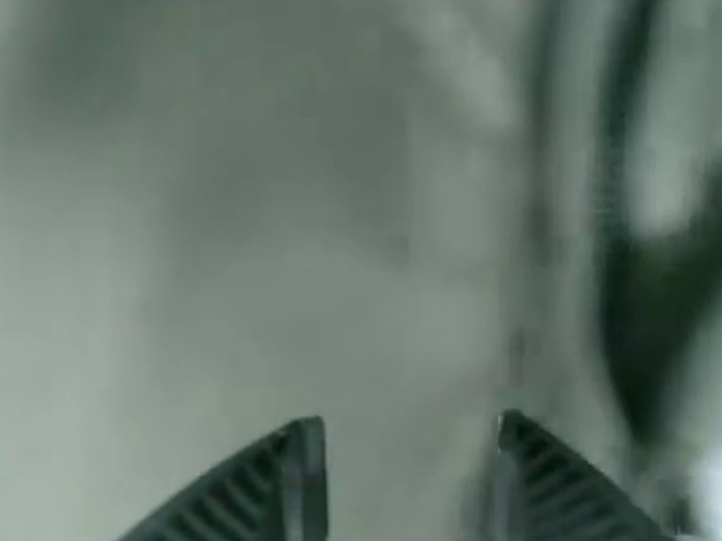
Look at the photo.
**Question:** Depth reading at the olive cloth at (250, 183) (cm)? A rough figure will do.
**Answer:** The olive cloth at (250, 183) sits 17 centimeters from the camera.

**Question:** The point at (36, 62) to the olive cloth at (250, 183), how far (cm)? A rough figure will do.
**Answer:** A straight line from the point at (36, 62) to the olive cloth at (250, 183) would be 5 centimeters long.

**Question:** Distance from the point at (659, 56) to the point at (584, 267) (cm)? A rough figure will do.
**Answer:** The Euclidean distance from the point at (584, 267) to the point at (659, 56) measures 4 centimeters.

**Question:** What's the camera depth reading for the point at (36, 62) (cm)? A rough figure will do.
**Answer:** Along the camera's viewing axis, the point at (36, 62) is 16 centimeters out.

